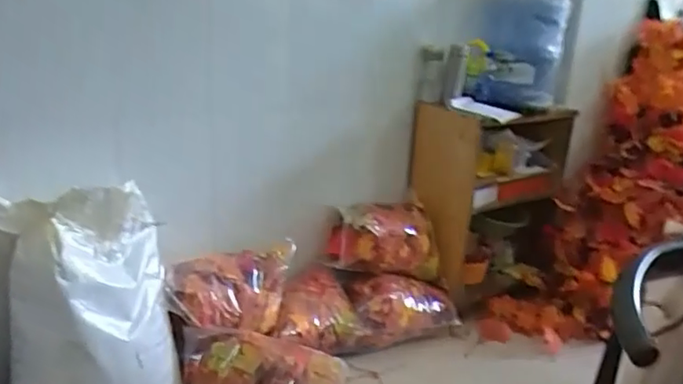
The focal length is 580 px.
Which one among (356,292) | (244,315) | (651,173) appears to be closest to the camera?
(244,315)

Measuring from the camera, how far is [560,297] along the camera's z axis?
2.10 m

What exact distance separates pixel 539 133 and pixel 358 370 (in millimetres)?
1072

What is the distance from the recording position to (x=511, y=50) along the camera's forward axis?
6.745ft

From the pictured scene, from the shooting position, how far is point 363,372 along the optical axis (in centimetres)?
181.8

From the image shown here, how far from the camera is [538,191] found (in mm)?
2140

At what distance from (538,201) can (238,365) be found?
1.33m

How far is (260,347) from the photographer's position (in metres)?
1.49

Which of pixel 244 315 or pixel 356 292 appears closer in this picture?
pixel 244 315

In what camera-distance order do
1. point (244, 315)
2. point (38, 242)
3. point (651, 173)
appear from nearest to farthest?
point (38, 242)
point (244, 315)
point (651, 173)

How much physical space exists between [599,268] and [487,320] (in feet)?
1.47

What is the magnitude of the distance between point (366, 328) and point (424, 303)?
0.26m

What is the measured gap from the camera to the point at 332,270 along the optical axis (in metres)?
1.97

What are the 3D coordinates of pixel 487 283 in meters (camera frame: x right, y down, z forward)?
(0.604, 0.379, 2.376)

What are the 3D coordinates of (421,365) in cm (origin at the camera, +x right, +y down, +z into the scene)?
(25.7, 55.9, 185.5)

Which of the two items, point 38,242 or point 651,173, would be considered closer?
point 38,242

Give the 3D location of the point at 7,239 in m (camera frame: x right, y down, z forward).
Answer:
(-0.752, 0.106, 1.297)

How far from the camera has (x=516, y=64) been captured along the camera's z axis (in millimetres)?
2106

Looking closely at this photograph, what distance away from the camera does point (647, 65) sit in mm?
2335

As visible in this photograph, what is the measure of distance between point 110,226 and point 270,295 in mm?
509

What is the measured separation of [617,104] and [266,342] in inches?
64.34

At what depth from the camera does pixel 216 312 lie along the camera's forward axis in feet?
5.04
